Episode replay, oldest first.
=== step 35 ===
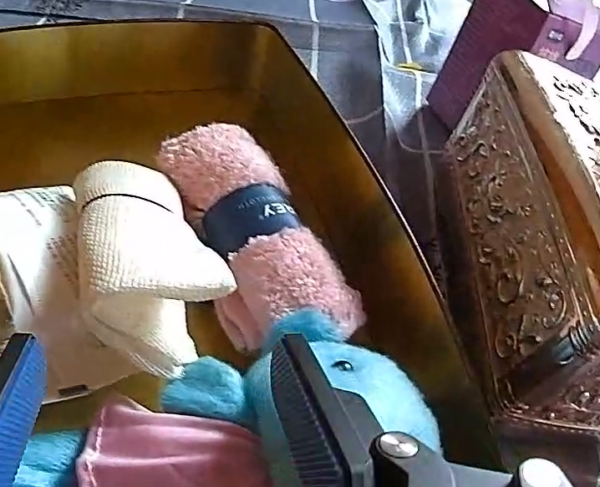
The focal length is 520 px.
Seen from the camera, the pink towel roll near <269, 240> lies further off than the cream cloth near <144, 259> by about 51 millimetres.
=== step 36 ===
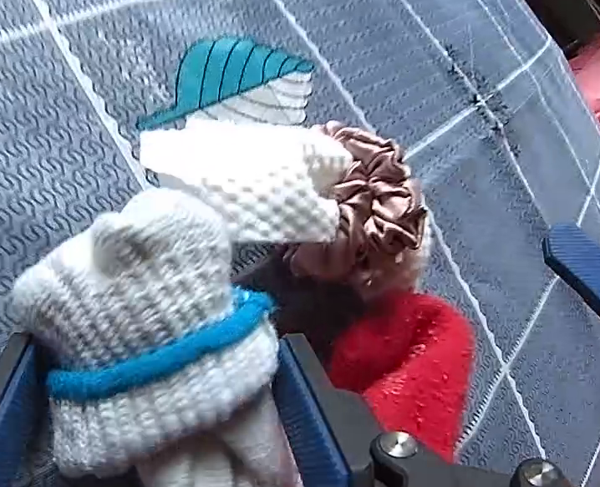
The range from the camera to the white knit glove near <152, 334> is 98 millimetres.
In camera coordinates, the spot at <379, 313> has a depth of 159 millimetres.
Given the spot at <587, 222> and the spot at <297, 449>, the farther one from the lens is the spot at <587, 222>.
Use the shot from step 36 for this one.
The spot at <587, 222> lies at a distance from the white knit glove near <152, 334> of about 330 millimetres.
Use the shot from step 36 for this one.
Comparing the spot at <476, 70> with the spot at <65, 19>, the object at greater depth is the spot at <476, 70>.
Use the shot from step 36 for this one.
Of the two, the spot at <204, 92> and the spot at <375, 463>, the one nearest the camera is the spot at <375, 463>.
